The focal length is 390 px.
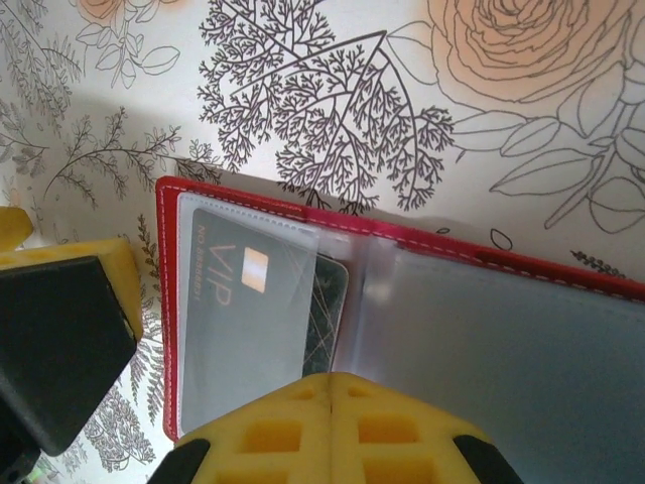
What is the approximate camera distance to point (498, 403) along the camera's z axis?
0.277ft

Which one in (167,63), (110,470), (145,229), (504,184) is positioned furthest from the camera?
(110,470)

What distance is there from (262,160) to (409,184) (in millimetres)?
45

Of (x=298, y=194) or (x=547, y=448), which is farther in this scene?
(x=298, y=194)

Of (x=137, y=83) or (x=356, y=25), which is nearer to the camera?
(x=356, y=25)

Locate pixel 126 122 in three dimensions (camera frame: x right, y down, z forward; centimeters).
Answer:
(-7.4, -4.5, 14.6)

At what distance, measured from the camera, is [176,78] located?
0.417ft

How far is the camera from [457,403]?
90 mm

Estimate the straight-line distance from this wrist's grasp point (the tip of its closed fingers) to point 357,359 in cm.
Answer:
1.3

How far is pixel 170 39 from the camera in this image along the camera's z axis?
0.412 ft

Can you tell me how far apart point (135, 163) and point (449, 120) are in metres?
0.117

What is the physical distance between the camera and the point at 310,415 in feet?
0.231

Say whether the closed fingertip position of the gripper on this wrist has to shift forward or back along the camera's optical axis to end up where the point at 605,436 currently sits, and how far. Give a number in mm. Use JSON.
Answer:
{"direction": "back", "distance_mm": 18}

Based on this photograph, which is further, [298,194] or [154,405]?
[154,405]

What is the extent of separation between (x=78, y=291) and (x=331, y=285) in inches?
2.89

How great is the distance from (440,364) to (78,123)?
170 mm

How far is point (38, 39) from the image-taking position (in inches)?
6.75

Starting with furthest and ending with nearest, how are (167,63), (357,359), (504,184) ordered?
1. (167,63)
2. (357,359)
3. (504,184)

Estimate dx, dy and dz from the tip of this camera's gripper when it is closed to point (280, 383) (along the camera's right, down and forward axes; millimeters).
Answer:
(-15, 8, 26)

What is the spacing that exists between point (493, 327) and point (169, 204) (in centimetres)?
10.8

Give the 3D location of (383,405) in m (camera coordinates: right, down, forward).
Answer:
(0.011, 0.031, 0.073)

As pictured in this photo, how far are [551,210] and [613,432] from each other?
4.4 centimetres

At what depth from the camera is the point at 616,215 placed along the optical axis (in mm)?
70

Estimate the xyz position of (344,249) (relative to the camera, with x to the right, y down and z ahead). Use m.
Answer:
(0.005, 0.002, 0.100)

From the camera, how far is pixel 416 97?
86 millimetres

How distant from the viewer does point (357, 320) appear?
0.101 metres

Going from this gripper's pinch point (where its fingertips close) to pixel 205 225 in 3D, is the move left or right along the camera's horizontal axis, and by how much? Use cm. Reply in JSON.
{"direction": "left", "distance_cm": 4.0}
